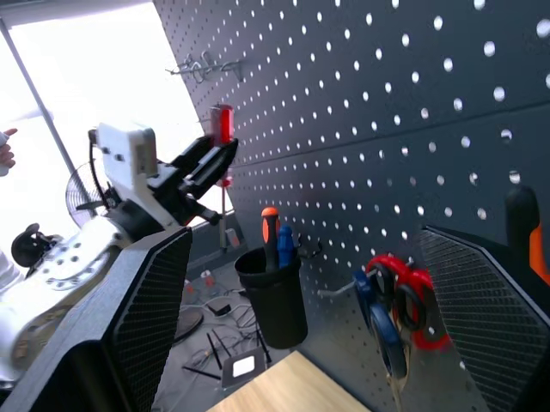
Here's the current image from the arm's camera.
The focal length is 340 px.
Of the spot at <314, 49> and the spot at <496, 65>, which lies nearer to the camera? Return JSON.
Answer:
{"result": "spot at <496, 65>"}
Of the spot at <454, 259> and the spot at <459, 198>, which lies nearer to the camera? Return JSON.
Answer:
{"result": "spot at <454, 259>"}
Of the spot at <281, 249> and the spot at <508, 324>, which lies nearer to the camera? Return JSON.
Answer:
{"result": "spot at <508, 324>"}
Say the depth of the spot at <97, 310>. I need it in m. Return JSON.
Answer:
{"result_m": 0.063}
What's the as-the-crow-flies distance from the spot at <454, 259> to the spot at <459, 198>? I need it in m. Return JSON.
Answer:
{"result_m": 0.149}
